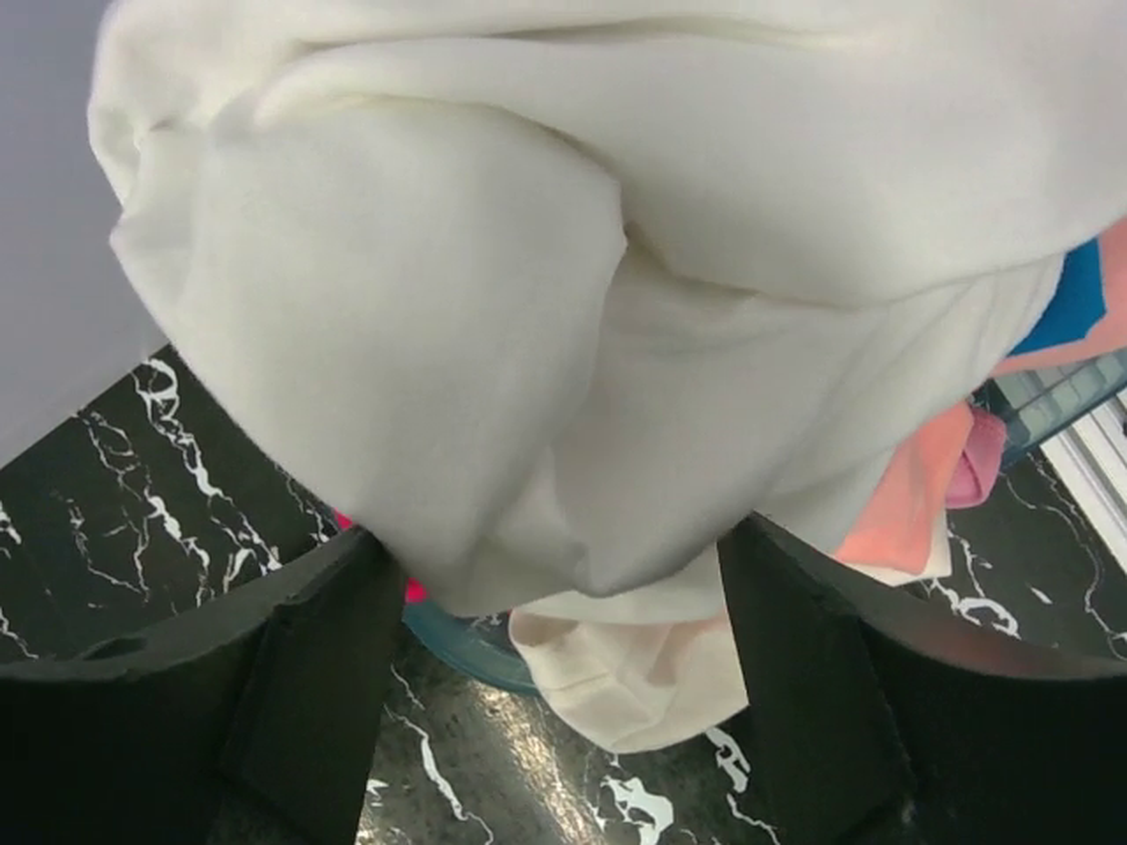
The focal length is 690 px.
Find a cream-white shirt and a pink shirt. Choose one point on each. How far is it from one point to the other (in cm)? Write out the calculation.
Cream-white shirt: pixel (581, 300), depth ≈ 10.4 cm
Pink shirt: pixel (916, 495), depth ≈ 19.9 cm
Gap across the image ≈ 10.6 cm
Depth gap = 19.9 - 10.4 = 9.5 cm
Distance = √(gap across the image² + depth gap²) = √(10.6² + 9.5²) = 14.2 cm
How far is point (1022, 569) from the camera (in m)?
0.325
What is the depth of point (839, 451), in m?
0.132
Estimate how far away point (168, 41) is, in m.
0.112
